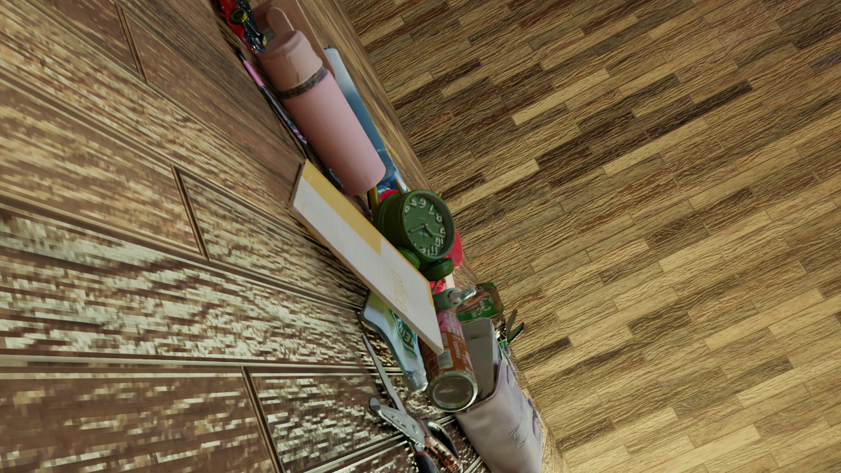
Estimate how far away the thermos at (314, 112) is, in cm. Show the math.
Edges: (275, 37), (369, 189)
Physical span parallel to the image plane ~ 21.4 cm
Span in the image = sqrt((369 - 275)**2 + (189 - 37)**2) = 179 px
Focal length ~ 600 px
Depth = focal length * physical span / span in the image = 600 * 21.4 / 179 = 71.7 cm
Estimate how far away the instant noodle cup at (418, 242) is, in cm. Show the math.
Edges: (385, 190), (454, 270)
Physical span parallel to the image plane ~ 17.2 cm
Span in the image = sqrt((454 - 385)**2 + (270 - 190)**2) = 106 px
Depth = focal length * physical span / span in the image = 600 * 17.2 / 106 = 97.4 cm
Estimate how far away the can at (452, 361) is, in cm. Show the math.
Edges: (439, 310), (456, 412)
Physical span parallel to the image plane ~ 12.5 cm
Span in the image = sqrt((456 - 439)**2 + (412 - 310)**2) = 103 px
Depth = focal length * physical span / span in the image = 600 * 12.5 / 103 = 72.8 cm
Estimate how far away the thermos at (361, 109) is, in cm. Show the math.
Edges: (334, 47), (390, 180)
Physical span parallel to the image plane ~ 22.0 cm
Span in the image = sqrt((390 - 334)**2 + (180 - 47)**2) = 144 px
Depth = focal length * physical span / span in the image = 600 * 22.0 / 144 = 91.7 cm
